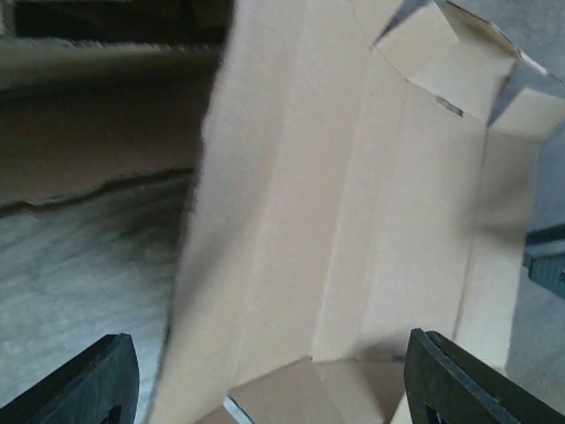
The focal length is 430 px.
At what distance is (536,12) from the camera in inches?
14.41

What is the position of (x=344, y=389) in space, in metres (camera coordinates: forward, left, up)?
(0.231, -0.033, -0.093)

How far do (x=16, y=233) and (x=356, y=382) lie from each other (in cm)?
18.5

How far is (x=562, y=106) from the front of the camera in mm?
305

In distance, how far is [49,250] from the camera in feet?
0.56

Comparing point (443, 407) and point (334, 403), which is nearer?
point (443, 407)

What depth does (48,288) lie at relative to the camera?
172 millimetres

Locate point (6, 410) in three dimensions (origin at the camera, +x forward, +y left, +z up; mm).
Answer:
(61, 40, -29)

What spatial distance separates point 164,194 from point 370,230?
129mm

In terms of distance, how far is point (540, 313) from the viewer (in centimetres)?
38.6

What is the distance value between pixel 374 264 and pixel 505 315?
0.492 ft

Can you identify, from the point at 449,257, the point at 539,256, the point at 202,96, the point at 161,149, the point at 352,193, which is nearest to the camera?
the point at 161,149

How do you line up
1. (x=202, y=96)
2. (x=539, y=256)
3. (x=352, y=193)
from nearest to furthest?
(x=202, y=96) < (x=352, y=193) < (x=539, y=256)

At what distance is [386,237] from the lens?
0.28 m

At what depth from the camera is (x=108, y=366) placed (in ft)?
0.27

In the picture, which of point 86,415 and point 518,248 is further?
point 518,248

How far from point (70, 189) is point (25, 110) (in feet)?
0.12

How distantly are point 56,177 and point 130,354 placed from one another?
0.231ft

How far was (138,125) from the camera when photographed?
0.15 m

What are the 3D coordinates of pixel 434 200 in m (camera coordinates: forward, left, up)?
(0.299, -0.104, 0.008)

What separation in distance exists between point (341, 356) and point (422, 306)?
7.6cm

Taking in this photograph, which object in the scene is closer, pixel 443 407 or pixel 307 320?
pixel 443 407

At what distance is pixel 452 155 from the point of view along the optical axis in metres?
0.31
